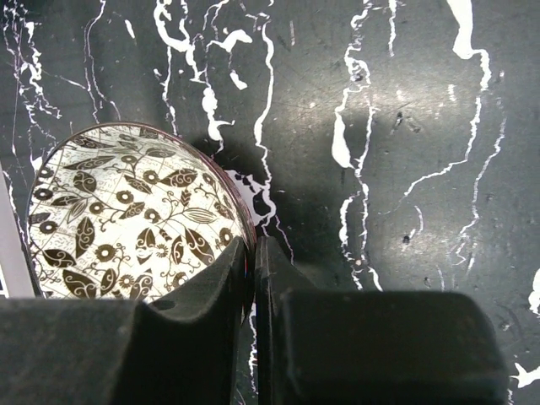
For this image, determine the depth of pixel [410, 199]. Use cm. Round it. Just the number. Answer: 17
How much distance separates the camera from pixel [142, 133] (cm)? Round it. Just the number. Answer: 15
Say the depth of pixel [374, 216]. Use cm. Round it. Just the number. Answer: 18
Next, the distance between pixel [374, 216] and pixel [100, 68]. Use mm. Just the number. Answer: 177
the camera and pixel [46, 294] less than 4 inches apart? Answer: No
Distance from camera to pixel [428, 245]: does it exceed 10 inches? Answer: No
